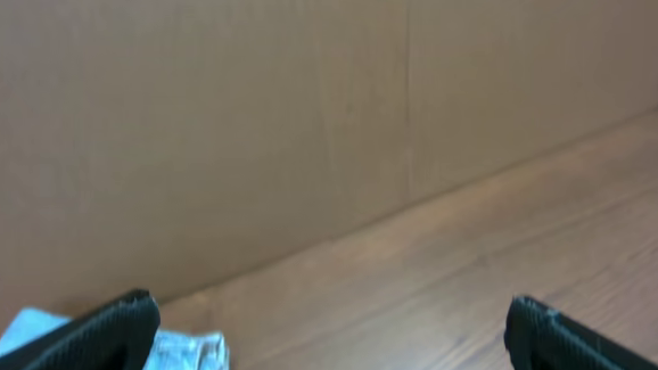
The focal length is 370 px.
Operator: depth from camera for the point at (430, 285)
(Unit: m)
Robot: 0.594
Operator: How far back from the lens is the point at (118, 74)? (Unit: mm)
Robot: 412
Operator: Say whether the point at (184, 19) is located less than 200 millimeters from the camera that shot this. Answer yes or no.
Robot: no
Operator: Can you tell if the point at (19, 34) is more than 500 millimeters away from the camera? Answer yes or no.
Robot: no
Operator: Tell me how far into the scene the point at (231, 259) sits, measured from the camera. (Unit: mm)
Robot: 635
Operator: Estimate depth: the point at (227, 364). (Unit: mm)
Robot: 447
